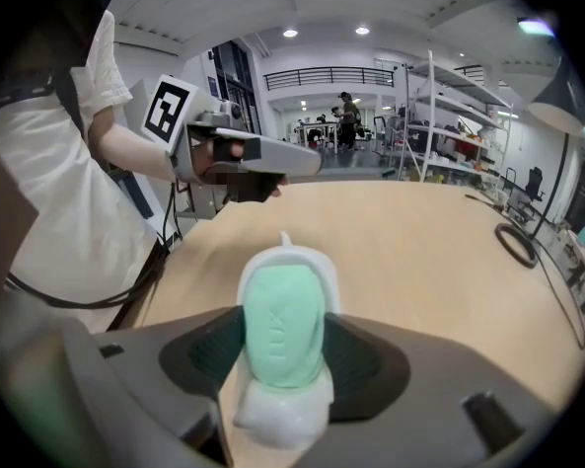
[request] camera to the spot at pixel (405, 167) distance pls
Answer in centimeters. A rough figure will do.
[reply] About 208 cm
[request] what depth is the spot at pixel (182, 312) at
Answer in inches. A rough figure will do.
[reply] About 6 in
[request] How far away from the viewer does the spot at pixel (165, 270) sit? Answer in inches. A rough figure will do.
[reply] About 9 in
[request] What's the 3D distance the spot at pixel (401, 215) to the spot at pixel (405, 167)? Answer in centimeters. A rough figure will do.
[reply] About 268 cm
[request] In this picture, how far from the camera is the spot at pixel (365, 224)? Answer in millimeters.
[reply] About 282 mm
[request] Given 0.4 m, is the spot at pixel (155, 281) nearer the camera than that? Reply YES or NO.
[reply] YES
